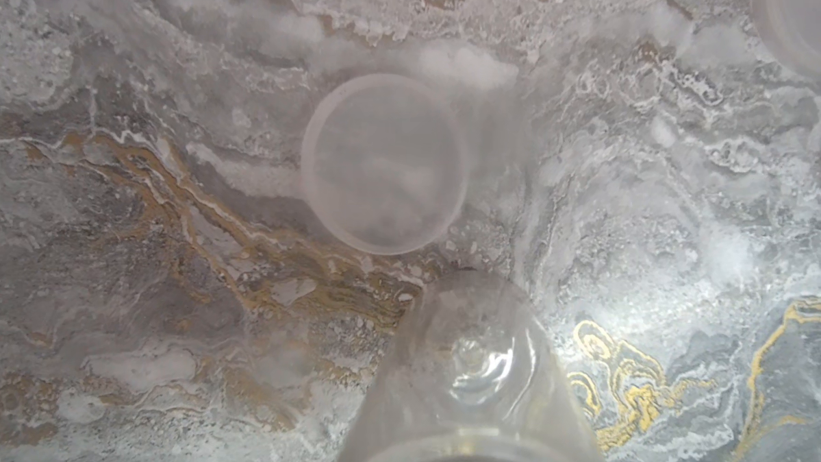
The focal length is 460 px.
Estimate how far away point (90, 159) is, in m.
0.161
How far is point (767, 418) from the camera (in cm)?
17.4
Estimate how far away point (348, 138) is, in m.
0.160
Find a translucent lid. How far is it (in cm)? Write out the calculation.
Location: (382, 142)
Opposite edges: (300, 164), (465, 164)
Apparent size = 465 - 300 = 165 px
True size ~ 5.7 cm
Distance = focal length * true size / apparent size = 460 * 5.7 / 165 = 15.9 cm
